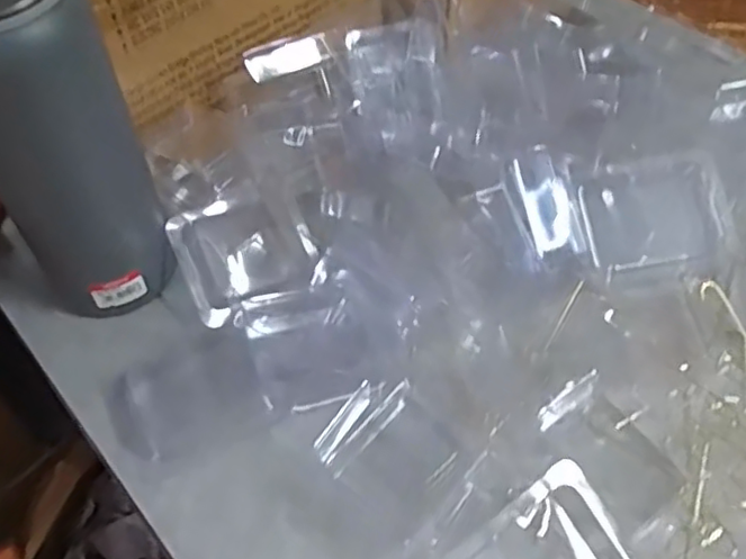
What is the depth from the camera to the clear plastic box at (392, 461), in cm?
38.0
